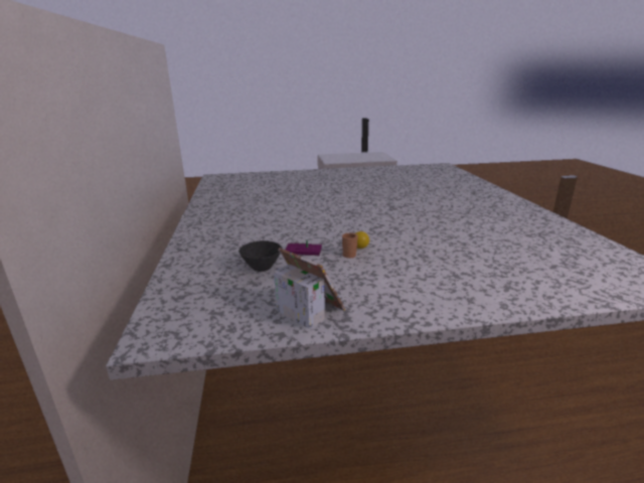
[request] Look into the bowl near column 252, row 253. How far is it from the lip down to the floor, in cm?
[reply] 4
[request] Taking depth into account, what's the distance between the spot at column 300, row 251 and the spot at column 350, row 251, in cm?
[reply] 12
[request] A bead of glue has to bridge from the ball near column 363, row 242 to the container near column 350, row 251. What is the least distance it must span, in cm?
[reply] 1
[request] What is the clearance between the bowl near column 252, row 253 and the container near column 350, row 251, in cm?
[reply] 14
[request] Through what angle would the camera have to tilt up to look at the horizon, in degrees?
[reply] 23
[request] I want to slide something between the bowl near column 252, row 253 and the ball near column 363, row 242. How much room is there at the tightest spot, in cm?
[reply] 18
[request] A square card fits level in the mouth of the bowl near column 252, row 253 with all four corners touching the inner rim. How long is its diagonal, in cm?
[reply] 9
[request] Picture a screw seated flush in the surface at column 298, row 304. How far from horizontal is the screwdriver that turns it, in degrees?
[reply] 0
